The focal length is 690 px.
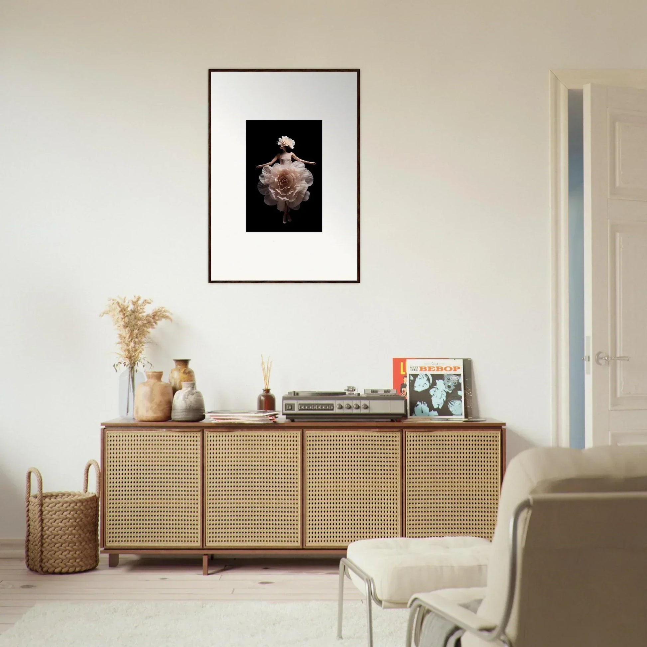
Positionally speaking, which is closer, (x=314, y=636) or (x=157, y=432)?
(x=314, y=636)

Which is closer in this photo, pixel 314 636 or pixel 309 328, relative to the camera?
pixel 314 636

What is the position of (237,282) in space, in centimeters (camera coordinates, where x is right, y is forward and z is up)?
(-48, 391, 23)

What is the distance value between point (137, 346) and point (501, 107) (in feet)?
8.01

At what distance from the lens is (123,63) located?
3.94 meters

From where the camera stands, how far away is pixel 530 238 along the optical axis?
12.9ft

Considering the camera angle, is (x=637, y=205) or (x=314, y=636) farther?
(x=637, y=205)

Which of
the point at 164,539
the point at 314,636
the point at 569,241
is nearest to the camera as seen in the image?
the point at 314,636

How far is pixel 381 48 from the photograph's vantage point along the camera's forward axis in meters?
3.94

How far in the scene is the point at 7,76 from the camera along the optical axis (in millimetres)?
3930

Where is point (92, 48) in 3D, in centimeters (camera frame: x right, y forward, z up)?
(-131, 393, 157)

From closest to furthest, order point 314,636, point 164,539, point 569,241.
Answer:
point 314,636
point 164,539
point 569,241

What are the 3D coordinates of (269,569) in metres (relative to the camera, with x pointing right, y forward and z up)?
(-0.28, 3.58, -1.27)

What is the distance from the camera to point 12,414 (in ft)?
12.7

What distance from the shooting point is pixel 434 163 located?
3938mm

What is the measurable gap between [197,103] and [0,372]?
188cm

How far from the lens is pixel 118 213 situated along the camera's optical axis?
3914 millimetres

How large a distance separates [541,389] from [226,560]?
6.47ft

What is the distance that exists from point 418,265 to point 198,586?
204cm

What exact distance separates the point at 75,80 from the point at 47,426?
6.41 feet

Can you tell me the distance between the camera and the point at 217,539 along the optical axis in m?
3.43

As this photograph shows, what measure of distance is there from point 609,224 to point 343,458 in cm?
190

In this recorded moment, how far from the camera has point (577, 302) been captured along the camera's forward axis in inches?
206
